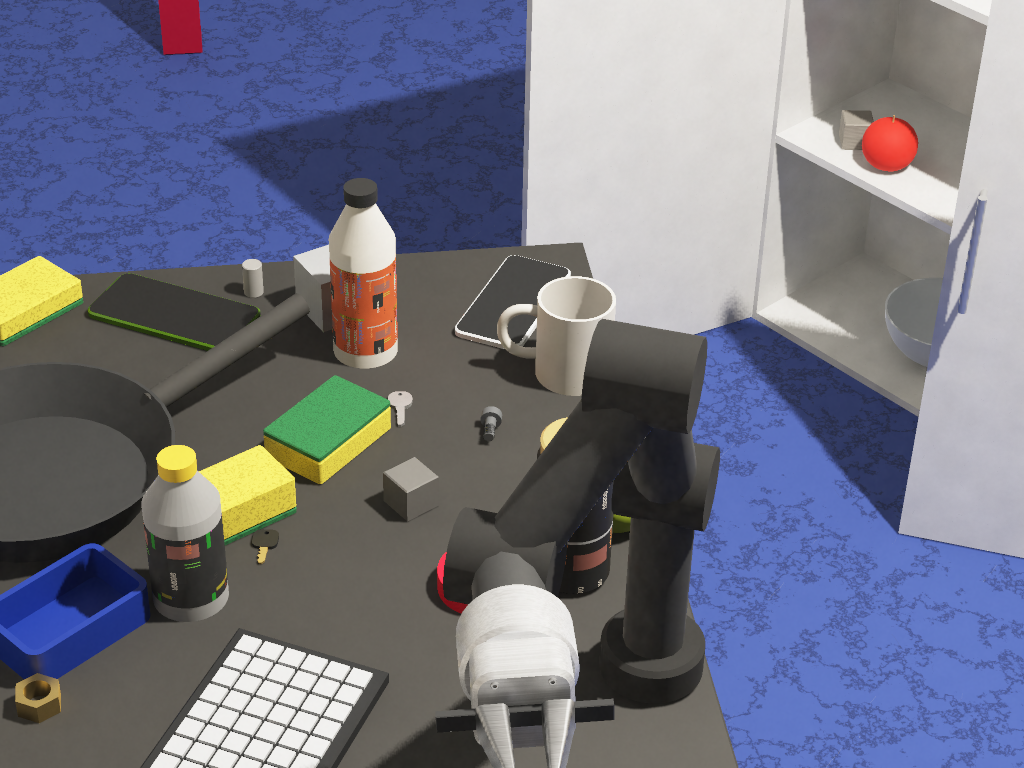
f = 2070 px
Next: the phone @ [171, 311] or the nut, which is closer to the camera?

nut

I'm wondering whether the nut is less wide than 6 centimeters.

yes

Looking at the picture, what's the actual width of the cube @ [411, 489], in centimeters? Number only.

5

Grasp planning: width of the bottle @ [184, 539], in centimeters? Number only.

6

